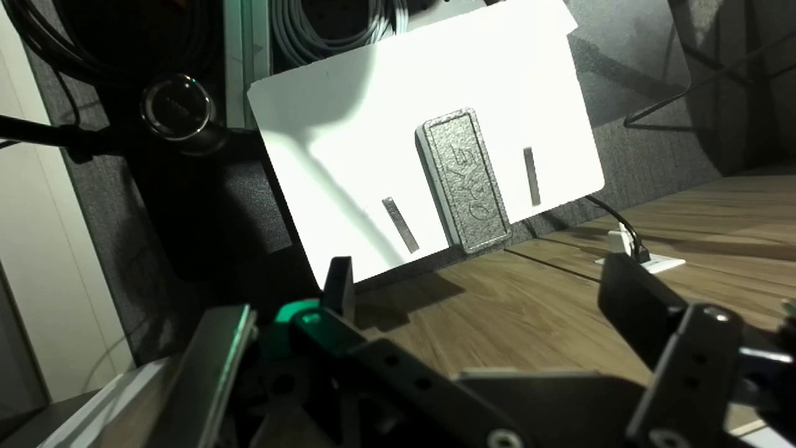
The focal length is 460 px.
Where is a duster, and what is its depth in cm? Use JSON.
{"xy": [468, 181], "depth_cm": 42.8}
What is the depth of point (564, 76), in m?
0.442
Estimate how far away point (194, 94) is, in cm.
37.7
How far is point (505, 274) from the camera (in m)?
1.016
